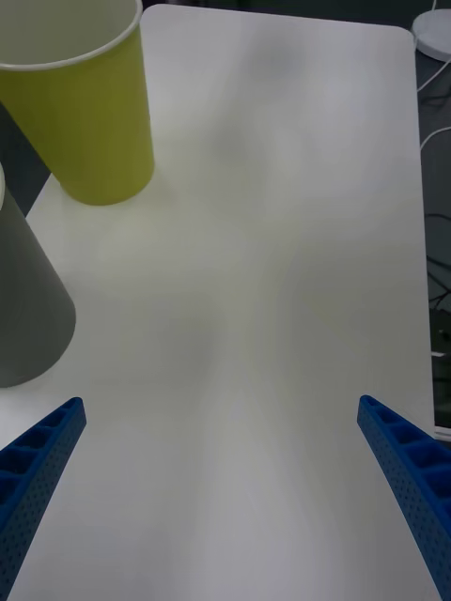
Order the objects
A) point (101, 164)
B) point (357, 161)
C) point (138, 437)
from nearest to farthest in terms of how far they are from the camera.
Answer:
point (138, 437) → point (101, 164) → point (357, 161)

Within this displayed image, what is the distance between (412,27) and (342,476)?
259.3cm

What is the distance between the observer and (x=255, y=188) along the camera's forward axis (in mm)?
593

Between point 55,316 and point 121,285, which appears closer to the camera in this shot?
point 55,316

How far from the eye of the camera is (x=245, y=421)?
1.400ft

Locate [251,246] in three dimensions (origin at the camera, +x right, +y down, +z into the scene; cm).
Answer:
(4.0, -8.2, 54.0)

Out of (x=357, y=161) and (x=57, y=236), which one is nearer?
(x=57, y=236)

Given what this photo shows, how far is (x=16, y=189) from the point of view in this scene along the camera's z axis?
1591mm

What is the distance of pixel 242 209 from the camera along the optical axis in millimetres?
572

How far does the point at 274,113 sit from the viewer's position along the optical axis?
680 mm

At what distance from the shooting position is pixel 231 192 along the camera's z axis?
1.934 feet

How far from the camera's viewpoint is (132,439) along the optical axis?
16.46 inches

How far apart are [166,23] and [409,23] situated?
78.91 inches

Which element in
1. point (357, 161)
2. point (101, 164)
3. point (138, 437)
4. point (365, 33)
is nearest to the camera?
point (138, 437)

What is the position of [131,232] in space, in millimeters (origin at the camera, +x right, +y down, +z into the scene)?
(-140, -105, 554)

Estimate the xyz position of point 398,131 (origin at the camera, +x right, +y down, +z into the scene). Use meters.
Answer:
(0.314, -0.307, 0.658)

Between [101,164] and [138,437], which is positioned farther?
[101,164]

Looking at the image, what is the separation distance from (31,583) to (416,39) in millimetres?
2626

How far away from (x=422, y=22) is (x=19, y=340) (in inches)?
103.59

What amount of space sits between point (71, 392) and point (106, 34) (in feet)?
1.534

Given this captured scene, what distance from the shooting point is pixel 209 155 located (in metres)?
0.628

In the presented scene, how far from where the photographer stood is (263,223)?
1.838 ft

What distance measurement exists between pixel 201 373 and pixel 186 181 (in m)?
0.320
